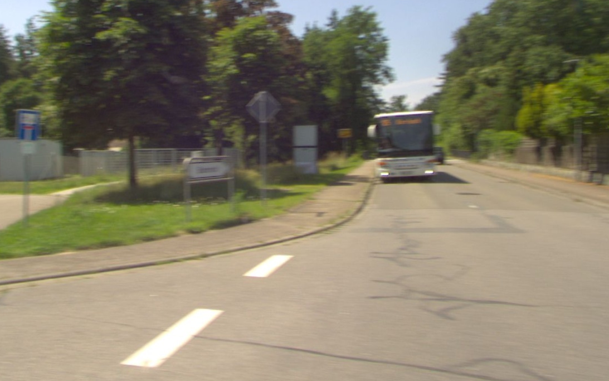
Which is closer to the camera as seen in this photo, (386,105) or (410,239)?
(410,239)

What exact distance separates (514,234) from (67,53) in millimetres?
14560

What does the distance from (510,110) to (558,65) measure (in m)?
14.4

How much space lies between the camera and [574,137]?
2631 centimetres

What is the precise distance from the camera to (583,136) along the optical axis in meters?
24.5

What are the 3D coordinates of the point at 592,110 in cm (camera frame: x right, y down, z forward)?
(1018, -279, 2120)

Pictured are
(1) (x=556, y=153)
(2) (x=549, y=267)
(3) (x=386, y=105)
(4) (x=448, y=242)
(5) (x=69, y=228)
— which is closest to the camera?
(2) (x=549, y=267)

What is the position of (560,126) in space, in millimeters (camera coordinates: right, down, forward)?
(10640, -2609, 24820)

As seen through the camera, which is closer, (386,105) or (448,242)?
(448,242)

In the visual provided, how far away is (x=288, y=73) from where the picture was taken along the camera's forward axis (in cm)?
2807

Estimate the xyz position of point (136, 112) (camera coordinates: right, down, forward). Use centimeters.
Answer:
(-535, -238, 1670)

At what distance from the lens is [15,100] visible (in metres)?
57.1

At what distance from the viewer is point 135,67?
1643cm

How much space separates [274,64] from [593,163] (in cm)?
1350

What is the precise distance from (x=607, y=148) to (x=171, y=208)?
17139 mm

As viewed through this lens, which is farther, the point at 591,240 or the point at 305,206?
the point at 305,206

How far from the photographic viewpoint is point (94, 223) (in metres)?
11.0

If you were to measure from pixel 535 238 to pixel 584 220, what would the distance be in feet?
13.0

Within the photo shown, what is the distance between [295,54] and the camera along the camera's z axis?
30.3m

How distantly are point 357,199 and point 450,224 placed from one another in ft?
18.0

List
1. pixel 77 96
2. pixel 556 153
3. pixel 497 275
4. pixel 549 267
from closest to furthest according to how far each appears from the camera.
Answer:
pixel 497 275
pixel 549 267
pixel 77 96
pixel 556 153

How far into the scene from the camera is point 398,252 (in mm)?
8560

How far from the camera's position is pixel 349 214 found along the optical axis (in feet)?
44.1
